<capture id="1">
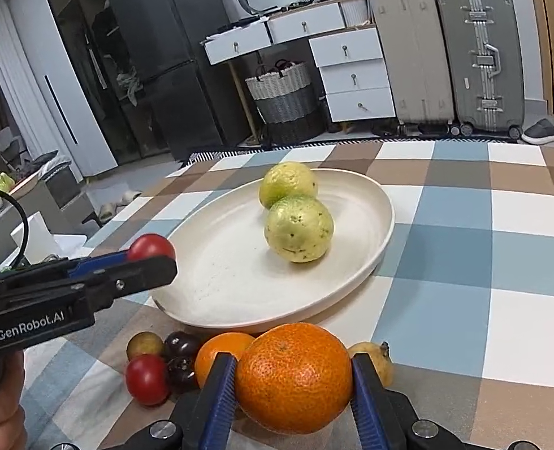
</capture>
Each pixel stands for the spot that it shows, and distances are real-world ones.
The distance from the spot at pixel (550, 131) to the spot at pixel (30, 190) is 243.7 centimetres.
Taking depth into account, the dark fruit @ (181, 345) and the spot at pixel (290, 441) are 9.3 centimetres apart.
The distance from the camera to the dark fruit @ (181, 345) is 20.7 centimetres.
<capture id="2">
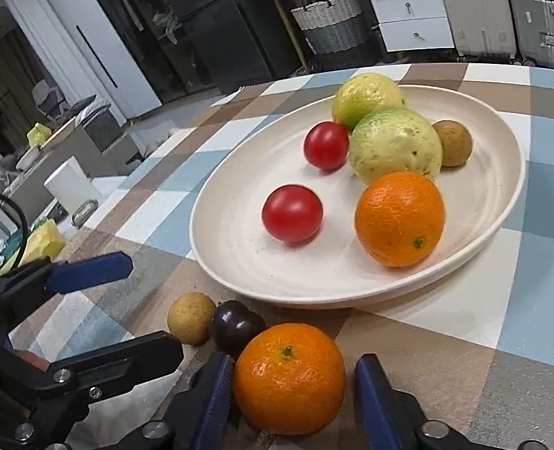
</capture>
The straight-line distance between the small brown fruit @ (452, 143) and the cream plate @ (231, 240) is 14.9 centimetres.
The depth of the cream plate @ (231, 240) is 22.2 centimetres.
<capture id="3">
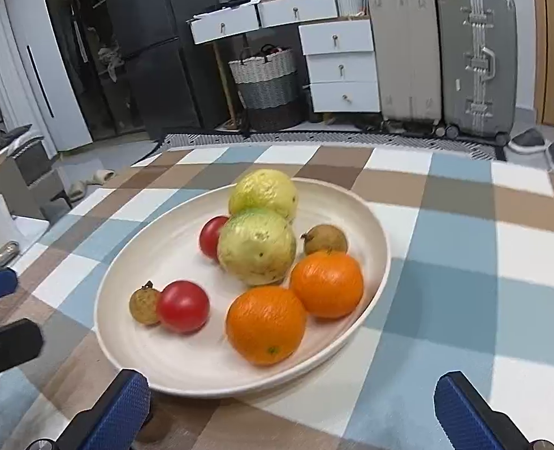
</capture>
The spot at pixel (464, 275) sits 21.1 centimetres from the camera.
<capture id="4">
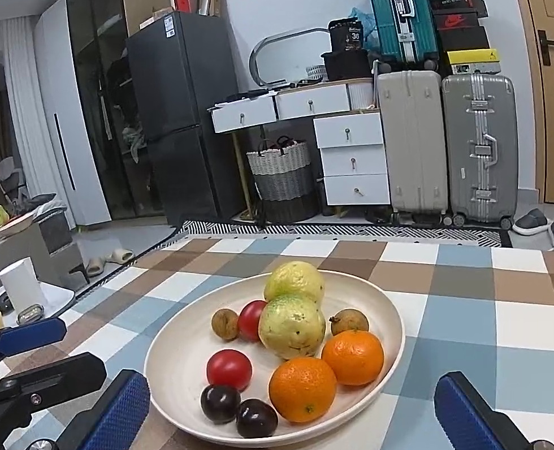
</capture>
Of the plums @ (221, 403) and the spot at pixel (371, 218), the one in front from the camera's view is the plums @ (221, 403).
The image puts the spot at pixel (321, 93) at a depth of 179.1 centimetres.
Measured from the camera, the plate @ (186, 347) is 29.1 centimetres away.
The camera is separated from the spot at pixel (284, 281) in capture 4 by 30.1 centimetres.
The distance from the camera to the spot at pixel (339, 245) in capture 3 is 22.6 centimetres.
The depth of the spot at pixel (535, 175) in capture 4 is 178.5 centimetres.
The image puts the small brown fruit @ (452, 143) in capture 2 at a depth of 18.2 centimetres.
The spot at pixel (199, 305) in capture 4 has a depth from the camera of 32.9 centimetres.
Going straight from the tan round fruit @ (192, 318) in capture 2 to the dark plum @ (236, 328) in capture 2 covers 3.2 centimetres.
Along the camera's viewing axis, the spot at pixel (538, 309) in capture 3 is 17.1 centimetres out.
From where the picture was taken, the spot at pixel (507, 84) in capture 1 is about 131.4 centimetres away.
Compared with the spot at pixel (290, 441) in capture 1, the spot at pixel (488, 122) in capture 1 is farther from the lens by 132.6 centimetres.
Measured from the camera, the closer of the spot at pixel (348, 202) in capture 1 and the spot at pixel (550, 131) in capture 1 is the spot at pixel (348, 202) in capture 1.
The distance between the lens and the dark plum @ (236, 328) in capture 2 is 14.6 centimetres.
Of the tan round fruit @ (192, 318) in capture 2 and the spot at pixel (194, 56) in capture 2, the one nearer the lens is the tan round fruit @ (192, 318) in capture 2.
